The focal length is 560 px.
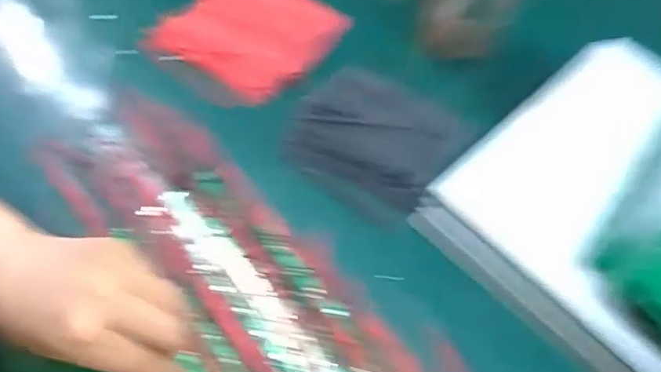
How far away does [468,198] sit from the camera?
1.382 feet

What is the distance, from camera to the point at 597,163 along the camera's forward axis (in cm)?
44.1

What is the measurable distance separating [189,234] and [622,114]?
349 mm

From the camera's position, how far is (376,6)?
0.543 meters

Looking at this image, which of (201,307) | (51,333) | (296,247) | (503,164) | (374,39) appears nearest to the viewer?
(51,333)

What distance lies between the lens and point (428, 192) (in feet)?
1.366

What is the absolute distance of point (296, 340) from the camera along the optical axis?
0.367 metres

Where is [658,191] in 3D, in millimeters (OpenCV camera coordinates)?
(229, 3, 422)

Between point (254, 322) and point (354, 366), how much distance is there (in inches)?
2.80

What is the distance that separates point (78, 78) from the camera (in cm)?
45.8

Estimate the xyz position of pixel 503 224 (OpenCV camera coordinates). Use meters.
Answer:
(0.122, 0.027, 0.414)

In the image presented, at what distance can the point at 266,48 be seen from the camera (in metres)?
0.484

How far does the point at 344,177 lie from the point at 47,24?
30.2 cm

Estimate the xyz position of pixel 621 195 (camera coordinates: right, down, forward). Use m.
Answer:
(0.207, 0.006, 0.427)

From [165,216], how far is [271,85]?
14.8cm

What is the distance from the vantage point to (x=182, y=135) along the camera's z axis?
434mm

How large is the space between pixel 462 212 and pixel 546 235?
2.29 inches

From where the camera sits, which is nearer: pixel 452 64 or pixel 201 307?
pixel 201 307

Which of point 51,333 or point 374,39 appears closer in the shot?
point 51,333

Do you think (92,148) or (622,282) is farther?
(92,148)

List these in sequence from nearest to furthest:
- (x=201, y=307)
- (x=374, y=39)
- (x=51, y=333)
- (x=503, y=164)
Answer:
(x=51, y=333)
(x=201, y=307)
(x=503, y=164)
(x=374, y=39)

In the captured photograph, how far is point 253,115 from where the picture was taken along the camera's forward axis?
45.2cm

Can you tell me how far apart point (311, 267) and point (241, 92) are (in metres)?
0.168
